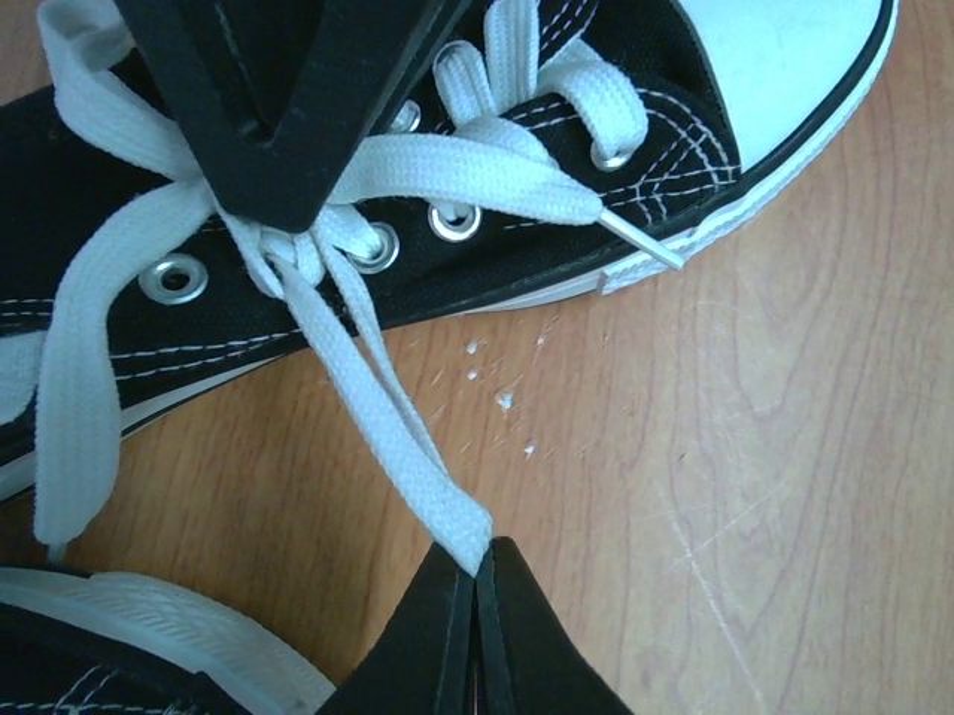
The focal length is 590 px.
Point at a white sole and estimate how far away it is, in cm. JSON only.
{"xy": [140, 611], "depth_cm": 10.9}
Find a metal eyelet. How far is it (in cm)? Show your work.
Position in the image: (176, 279)
Opposite edges: (148, 295), (203, 264)
Span in the image = sqrt((203 - 148)^2 + (295 - 264)^2) = 63 px
Real span: about 1.1 cm
Distance from the camera = focal length * real span / span in the image = 590 * 1.1 / 63 = 10.3 cm
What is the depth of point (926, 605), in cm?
14.1
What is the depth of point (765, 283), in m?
0.149
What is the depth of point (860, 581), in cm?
14.1
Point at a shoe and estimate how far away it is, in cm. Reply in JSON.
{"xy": [661, 118], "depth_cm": 11.0}
